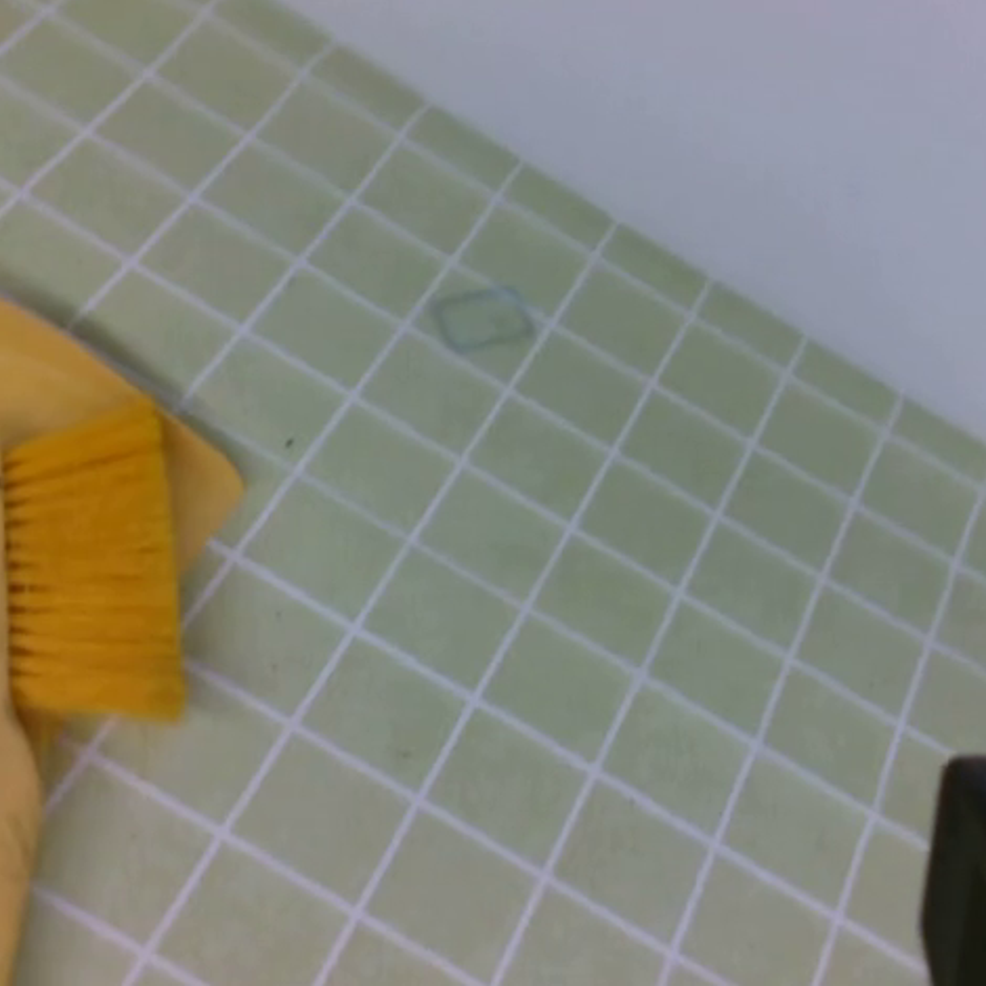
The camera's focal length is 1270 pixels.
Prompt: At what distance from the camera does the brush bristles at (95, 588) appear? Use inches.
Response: 16.8

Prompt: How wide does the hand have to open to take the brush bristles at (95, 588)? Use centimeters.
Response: 5.5

